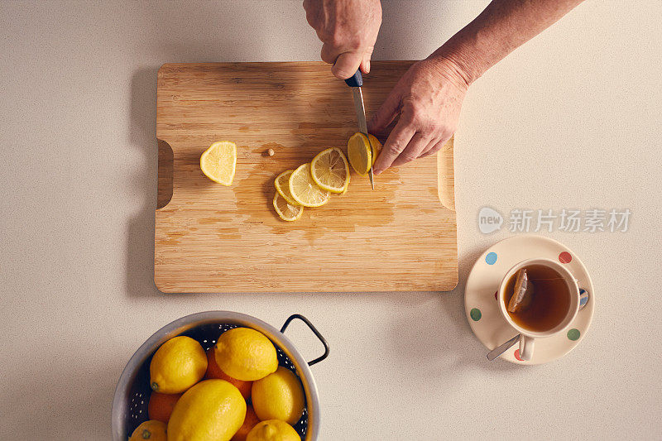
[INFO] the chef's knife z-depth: 28.1 inches.
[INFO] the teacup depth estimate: 27.1 inches.
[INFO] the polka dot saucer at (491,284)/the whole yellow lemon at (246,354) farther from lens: The polka dot saucer.
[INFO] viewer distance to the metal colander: 26.0 inches.
